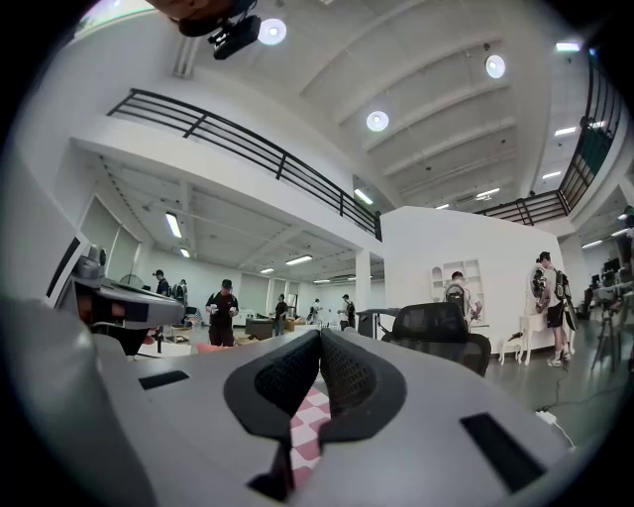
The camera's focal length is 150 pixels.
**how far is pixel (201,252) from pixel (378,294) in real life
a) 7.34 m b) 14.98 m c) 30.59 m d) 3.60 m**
a

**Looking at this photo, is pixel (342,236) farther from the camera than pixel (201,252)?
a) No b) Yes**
a

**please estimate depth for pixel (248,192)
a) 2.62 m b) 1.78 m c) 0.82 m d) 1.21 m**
b

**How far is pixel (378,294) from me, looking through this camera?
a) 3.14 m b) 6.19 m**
b

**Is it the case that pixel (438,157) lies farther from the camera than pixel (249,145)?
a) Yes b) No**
a

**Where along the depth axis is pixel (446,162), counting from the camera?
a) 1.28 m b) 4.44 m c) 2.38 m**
b

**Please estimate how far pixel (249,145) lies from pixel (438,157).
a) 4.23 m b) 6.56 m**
b

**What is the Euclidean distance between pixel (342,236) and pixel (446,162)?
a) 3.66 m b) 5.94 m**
b

